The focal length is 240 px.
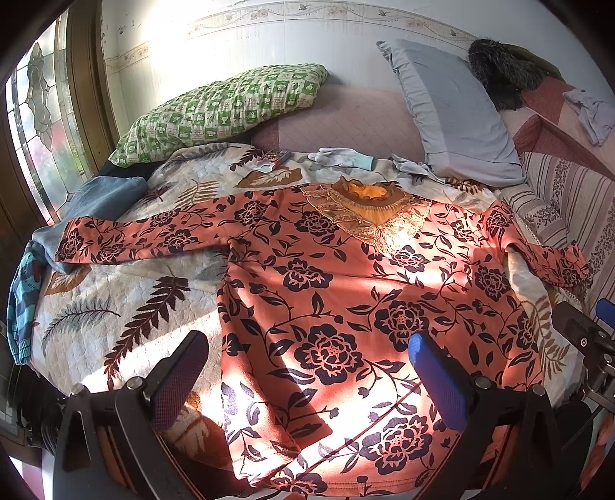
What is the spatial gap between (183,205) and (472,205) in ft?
2.28

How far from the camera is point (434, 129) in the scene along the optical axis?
18.87 inches

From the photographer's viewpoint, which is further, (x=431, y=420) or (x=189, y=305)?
(x=189, y=305)

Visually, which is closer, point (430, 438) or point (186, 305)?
point (430, 438)

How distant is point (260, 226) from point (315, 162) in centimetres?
30.7

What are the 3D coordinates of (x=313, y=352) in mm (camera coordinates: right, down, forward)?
(8, 98, 250)

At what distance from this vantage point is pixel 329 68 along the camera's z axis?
0.68 m

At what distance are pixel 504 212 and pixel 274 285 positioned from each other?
494mm

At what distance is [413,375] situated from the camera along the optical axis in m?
0.23

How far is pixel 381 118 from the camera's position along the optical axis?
1.888 ft

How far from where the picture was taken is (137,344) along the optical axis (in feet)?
0.80

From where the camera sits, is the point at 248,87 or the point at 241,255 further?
the point at 248,87

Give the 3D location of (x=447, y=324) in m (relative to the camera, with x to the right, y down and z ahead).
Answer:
(0.192, 0.081, 0.271)

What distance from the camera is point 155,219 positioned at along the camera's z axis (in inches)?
16.43

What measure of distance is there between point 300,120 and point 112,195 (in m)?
0.56

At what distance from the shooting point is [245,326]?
0.899 ft

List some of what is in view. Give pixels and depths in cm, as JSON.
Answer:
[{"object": "orange flowered sweater", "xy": [346, 300], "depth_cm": 29.6}, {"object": "leaf-print blanket", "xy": [127, 307], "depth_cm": 27.9}]

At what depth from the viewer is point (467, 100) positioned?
0.47 metres
